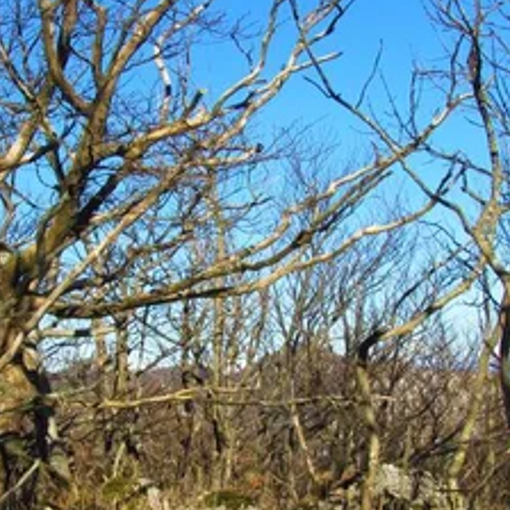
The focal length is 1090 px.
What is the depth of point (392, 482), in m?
6.738
